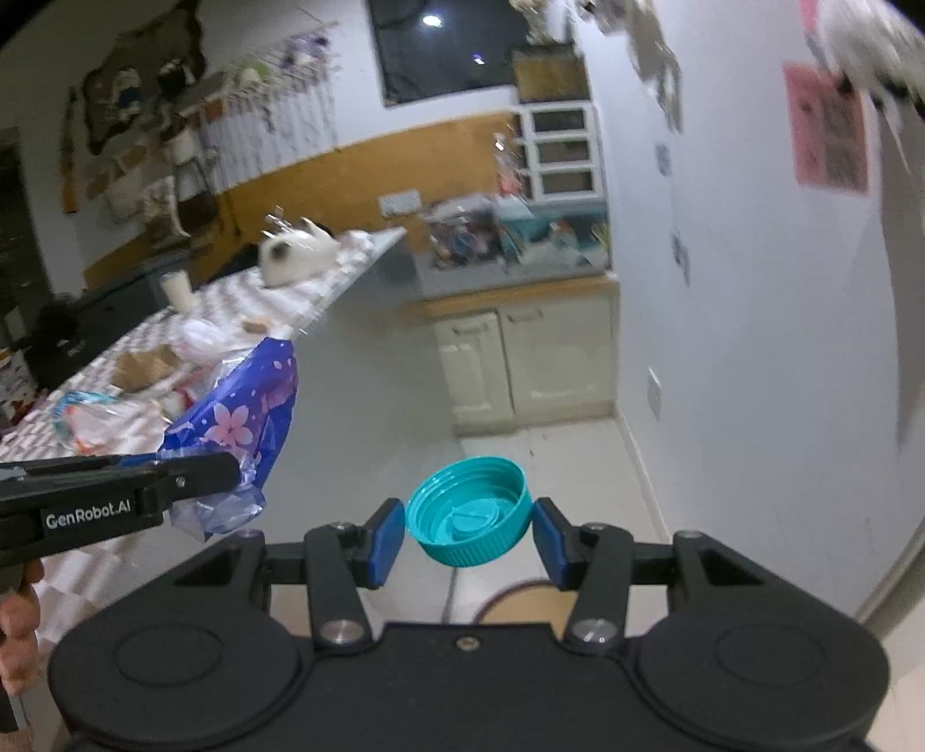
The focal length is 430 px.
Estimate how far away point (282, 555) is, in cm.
8.9
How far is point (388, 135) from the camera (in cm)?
147.5
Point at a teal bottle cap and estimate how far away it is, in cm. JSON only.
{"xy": [468, 509], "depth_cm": 14.9}
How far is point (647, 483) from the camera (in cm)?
108.0
